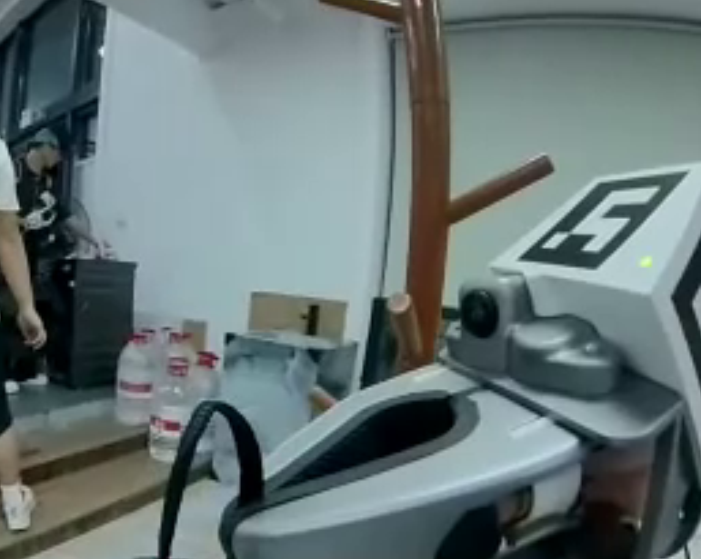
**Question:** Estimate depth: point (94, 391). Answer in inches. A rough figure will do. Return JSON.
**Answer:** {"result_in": 83}

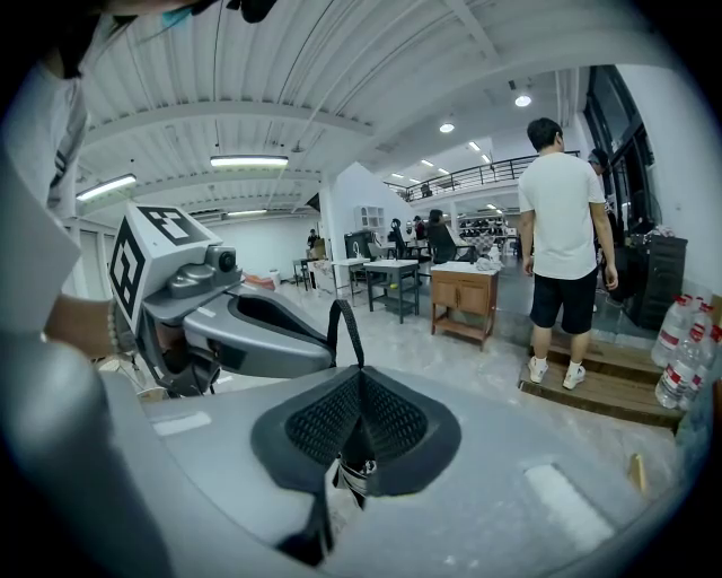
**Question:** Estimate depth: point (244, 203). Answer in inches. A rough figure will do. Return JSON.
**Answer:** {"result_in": 168}

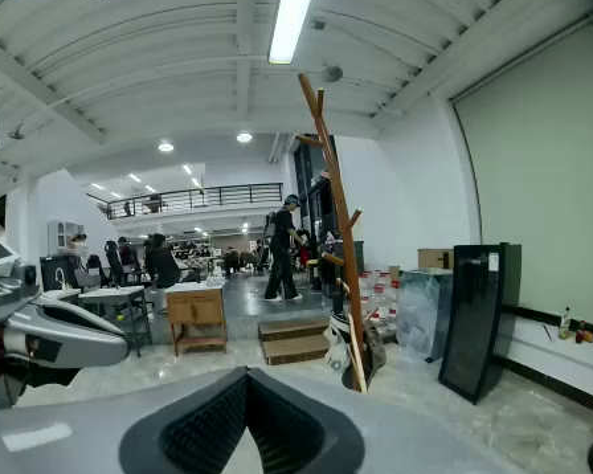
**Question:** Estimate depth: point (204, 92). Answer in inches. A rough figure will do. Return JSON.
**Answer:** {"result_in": 73}

